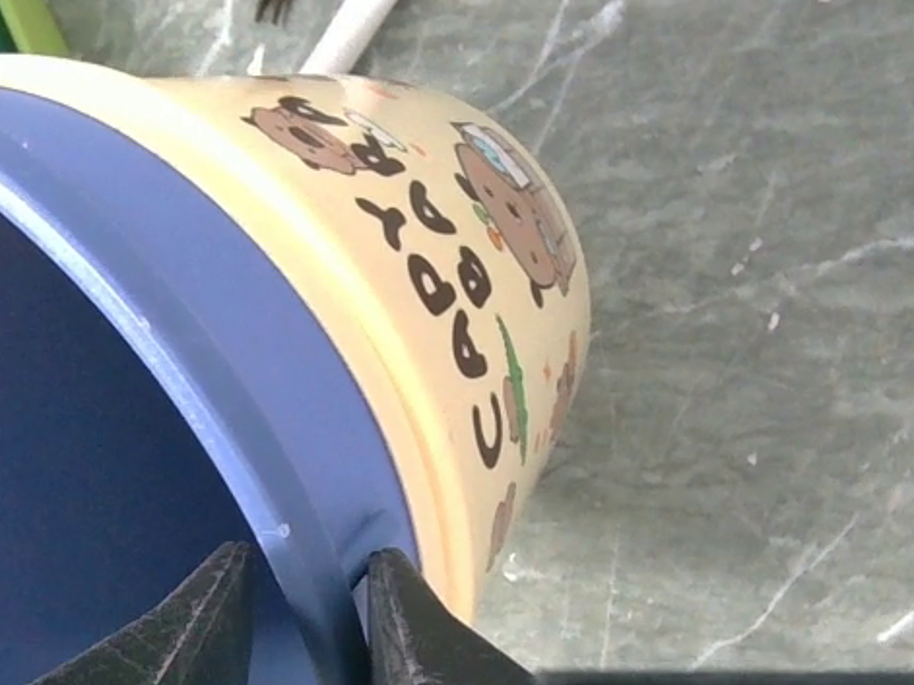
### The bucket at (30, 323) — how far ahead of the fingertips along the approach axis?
That'd be 13.4 cm.

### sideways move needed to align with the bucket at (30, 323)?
Estimate: 10.1 cm to the left.

